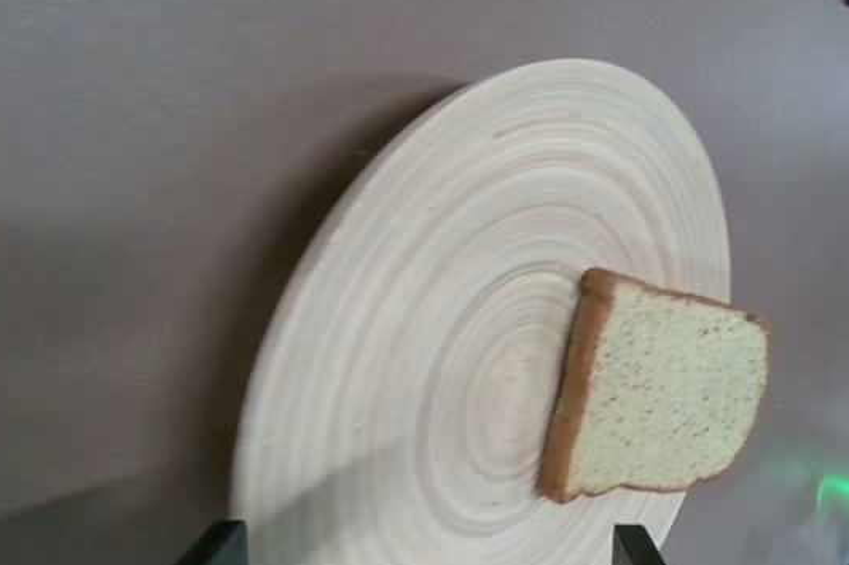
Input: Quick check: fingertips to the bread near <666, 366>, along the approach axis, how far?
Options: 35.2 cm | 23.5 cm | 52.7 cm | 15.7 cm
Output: 15.7 cm
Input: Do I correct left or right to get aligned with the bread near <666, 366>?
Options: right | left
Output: right
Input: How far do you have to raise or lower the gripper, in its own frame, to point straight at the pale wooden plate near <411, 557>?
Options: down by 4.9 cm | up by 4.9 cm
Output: down by 4.9 cm
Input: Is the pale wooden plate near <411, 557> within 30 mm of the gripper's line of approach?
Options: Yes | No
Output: No
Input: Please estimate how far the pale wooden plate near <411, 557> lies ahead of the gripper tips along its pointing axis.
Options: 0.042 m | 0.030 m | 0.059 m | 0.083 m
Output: 0.083 m
